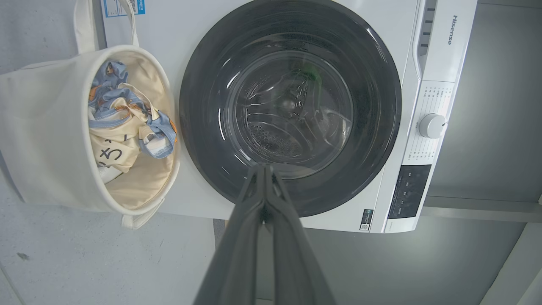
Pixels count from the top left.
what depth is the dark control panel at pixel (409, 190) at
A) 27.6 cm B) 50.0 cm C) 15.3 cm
B
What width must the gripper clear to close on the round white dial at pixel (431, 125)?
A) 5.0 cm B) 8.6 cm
A
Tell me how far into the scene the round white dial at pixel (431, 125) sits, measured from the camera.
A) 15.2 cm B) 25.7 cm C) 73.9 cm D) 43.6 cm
D
